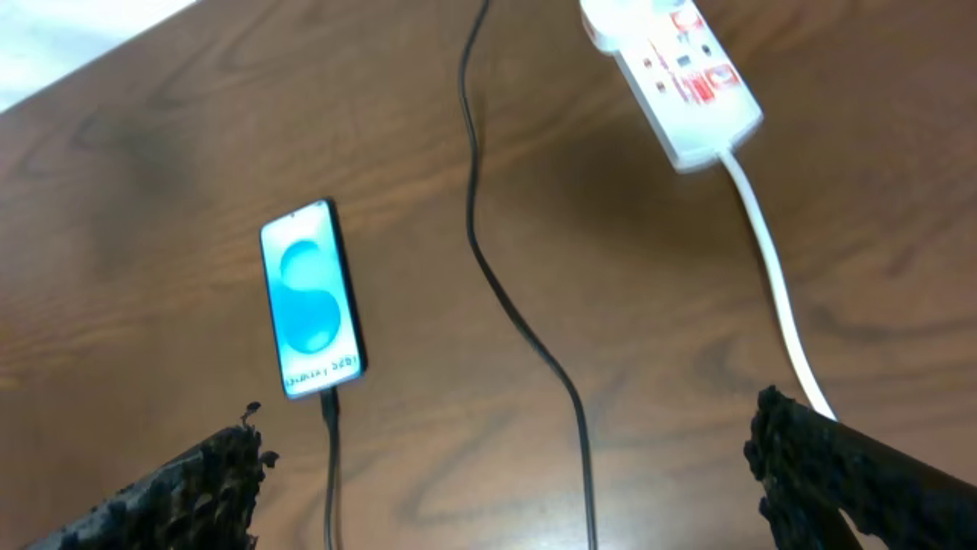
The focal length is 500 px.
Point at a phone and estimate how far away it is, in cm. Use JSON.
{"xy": [307, 274], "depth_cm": 41.5}
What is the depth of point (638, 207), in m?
0.362
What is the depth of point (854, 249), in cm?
31.7
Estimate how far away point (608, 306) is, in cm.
35.1
